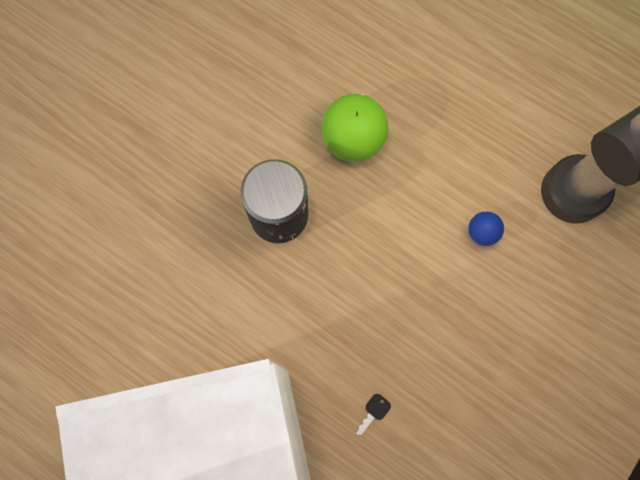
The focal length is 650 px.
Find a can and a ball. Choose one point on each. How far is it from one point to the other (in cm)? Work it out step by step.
Can: at (275, 200), depth ≈ 70.9 cm
Ball: at (486, 228), depth ≈ 77.4 cm
Offset in the image plane ≈ 24.9 cm
Depth offset = 77.4 - 70.9 = 6.5 cm
Distance = √(offset in the image plane² + depth offset²) = √(24.9² + 6.5²) = 25.7 cm
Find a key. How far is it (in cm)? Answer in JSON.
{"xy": [375, 411], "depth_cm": 76.4}
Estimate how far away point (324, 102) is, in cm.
85.3
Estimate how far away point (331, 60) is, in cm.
86.6
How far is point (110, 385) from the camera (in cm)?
77.1
